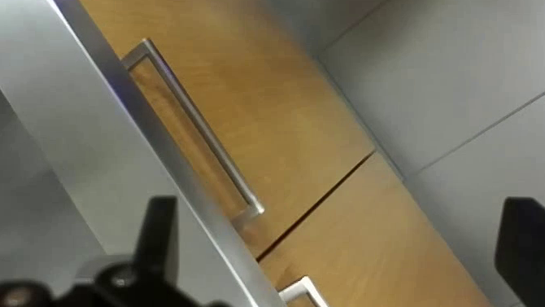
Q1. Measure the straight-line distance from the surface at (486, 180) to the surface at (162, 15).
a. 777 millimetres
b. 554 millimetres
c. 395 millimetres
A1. a

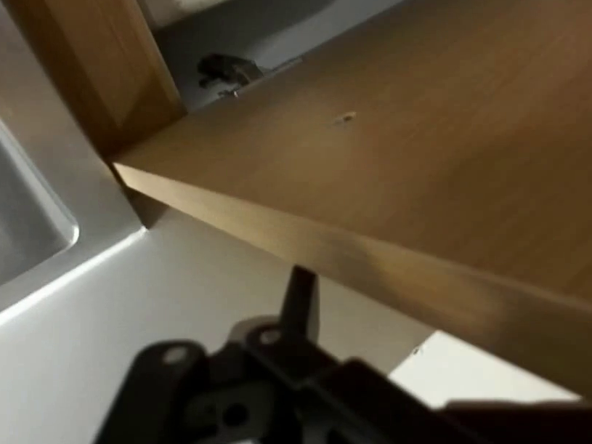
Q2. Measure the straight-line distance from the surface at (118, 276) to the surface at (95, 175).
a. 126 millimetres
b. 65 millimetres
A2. b

